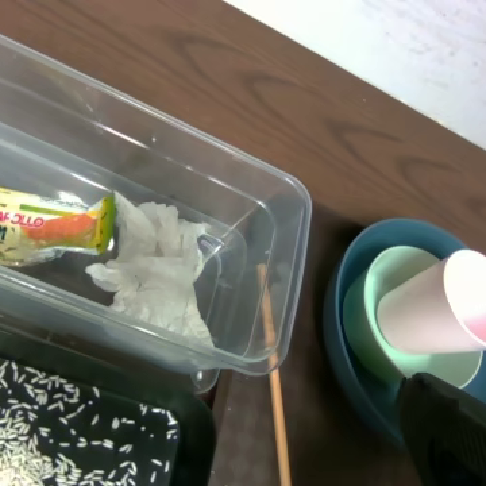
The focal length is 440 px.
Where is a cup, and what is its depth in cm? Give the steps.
Pixel: (451, 312)
Opposite edges: (445, 259), (451, 351)
Apparent size = √((451 − 445)² + (351 − 259)²) = 92 px
True size ≈ 6.8 cm
Distance = focal length × true size / apparent size = 440 × 6.8 / 92 = 32.5 cm
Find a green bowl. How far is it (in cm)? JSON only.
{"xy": [400, 262], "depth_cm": 36.8}
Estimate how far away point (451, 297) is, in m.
0.315
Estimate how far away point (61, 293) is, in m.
0.210
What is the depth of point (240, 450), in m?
0.310
